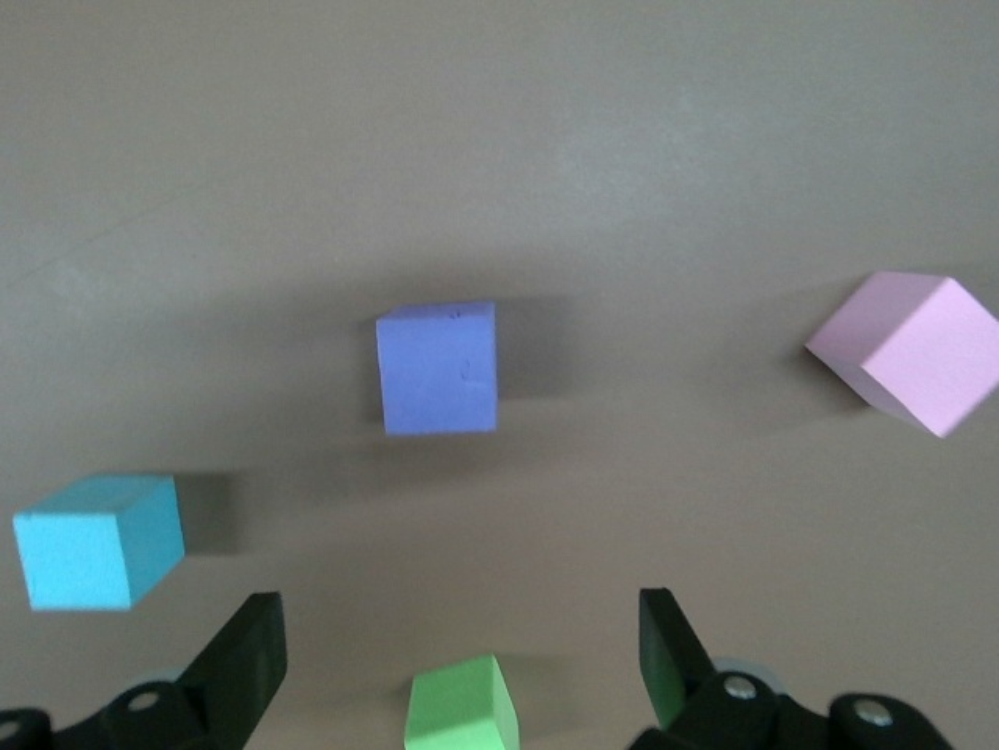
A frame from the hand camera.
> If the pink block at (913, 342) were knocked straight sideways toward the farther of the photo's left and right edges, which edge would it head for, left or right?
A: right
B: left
B: left
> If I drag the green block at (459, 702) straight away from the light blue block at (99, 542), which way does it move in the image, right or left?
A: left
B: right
B: right
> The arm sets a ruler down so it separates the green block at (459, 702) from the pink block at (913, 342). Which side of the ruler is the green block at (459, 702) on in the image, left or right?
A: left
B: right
A: left
